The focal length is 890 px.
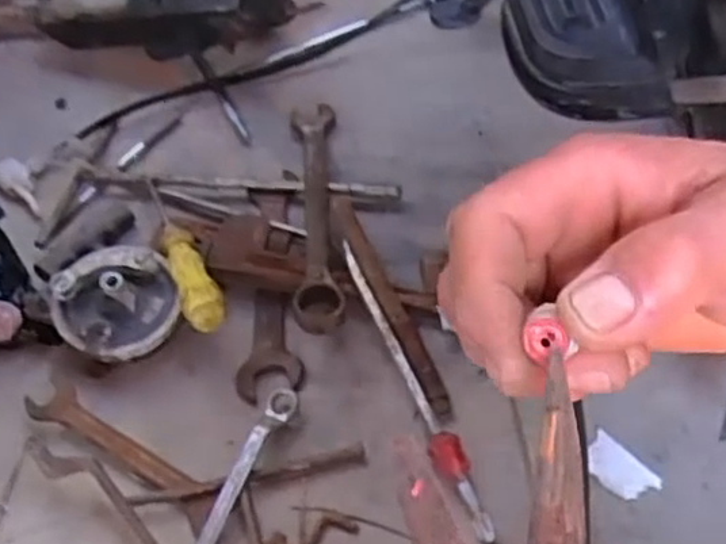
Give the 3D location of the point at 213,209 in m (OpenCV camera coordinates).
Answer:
(-0.135, -0.057, 0.811)

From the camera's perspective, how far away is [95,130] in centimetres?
88.0

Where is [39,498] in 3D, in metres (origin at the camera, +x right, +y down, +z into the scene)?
(-0.240, 0.169, 0.660)

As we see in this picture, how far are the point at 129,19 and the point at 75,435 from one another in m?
0.43

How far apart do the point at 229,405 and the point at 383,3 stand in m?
0.54

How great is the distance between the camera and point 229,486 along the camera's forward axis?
632 millimetres

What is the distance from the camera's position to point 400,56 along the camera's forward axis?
943 millimetres

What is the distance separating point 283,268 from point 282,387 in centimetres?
10.5

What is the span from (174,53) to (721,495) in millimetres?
682

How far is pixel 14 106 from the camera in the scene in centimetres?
93.7

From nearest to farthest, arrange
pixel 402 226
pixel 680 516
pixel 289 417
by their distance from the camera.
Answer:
pixel 680 516, pixel 289 417, pixel 402 226

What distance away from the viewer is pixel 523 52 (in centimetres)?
59.9

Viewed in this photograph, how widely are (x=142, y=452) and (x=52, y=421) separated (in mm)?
79

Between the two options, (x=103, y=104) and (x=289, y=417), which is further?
(x=103, y=104)

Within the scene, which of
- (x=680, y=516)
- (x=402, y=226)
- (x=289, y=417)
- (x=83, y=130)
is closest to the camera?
(x=680, y=516)

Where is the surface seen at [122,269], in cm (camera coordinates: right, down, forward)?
(-19.1, -0.1, 71.0)

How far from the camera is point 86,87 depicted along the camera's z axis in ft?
3.08

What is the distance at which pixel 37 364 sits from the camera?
0.72m

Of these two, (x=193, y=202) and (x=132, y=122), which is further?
(x=132, y=122)

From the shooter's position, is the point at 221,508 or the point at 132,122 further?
the point at 132,122

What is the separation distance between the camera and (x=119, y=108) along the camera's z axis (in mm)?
898

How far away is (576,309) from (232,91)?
0.74 metres

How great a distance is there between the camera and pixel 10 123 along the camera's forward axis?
0.92 meters
